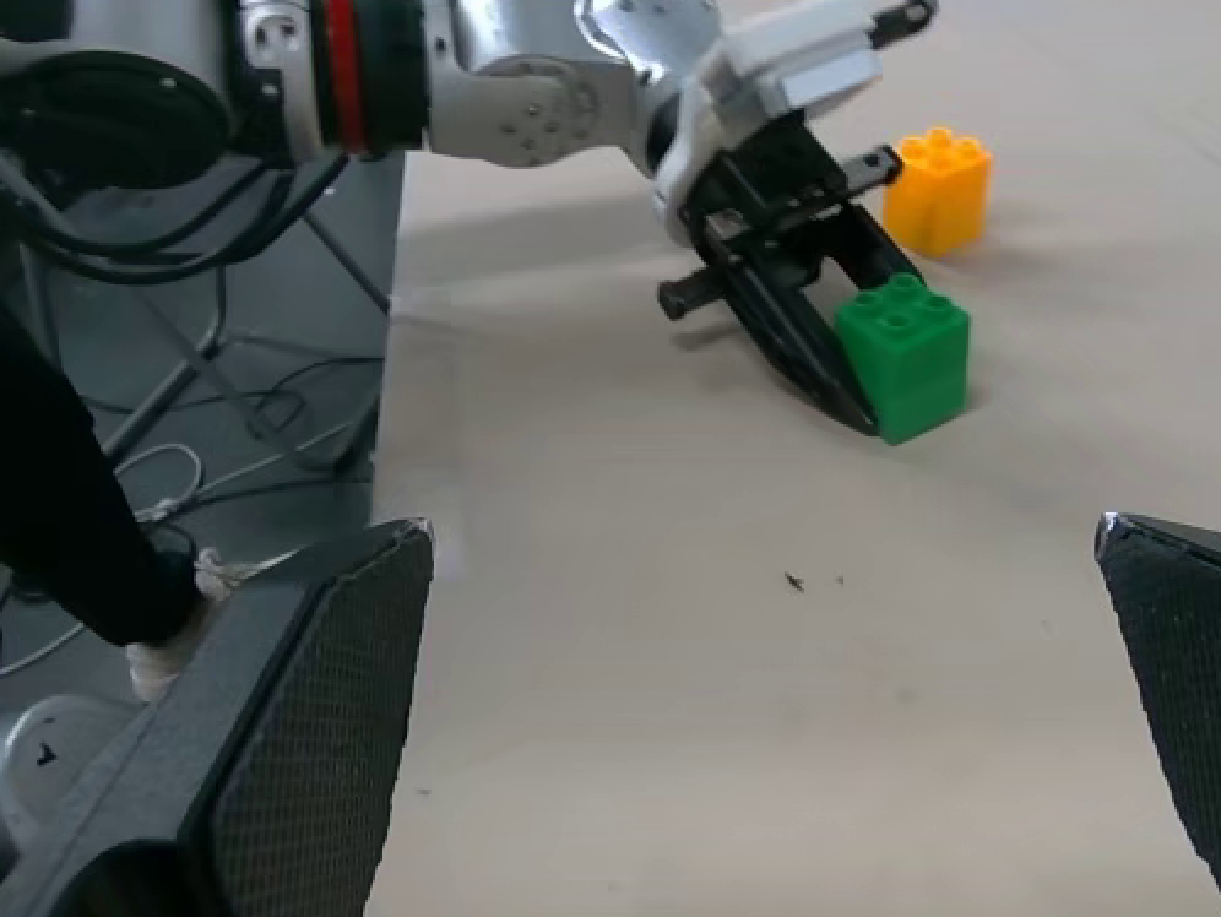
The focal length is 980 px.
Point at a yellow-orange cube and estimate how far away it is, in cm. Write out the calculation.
Location: (935, 187)
Edge pixels: (927, 258), (946, 127)
Apparent size = sqrt((946 - 927)^2 + (258 - 127)^2) = 132 px
Real size ≈ 5.3 cm
Depth = focal length * real size / apparent size = 980 * 5.3 / 132 = 39.3 cm
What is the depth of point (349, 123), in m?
0.340
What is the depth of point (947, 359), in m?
0.299
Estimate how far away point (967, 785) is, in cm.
21.4
